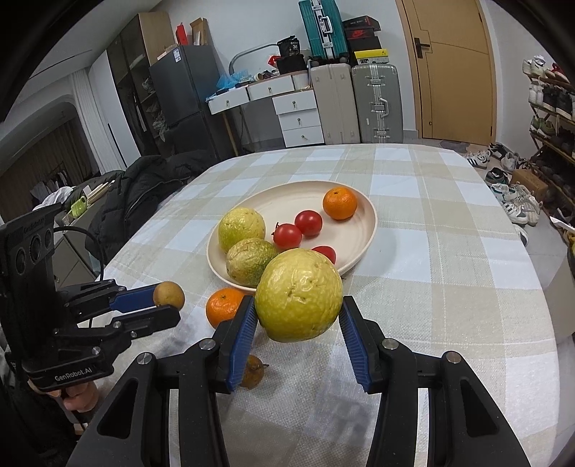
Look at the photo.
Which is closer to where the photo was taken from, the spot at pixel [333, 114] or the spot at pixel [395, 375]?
spot at pixel [395, 375]
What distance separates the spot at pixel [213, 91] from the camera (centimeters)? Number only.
168
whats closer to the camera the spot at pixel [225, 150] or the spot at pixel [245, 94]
spot at pixel [245, 94]
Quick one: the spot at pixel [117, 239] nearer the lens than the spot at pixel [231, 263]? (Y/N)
N
